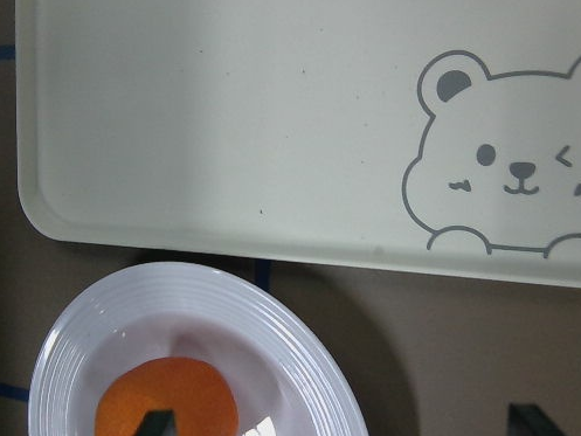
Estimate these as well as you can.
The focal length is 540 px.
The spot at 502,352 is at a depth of 274 mm.
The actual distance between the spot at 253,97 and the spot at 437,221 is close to 123 mm.
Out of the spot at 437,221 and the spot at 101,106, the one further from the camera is the spot at 101,106.
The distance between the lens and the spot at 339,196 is 295 mm.
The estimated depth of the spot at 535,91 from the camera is 259 mm.
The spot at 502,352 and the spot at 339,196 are 115 mm apart.
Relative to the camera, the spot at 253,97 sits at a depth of 308 mm.
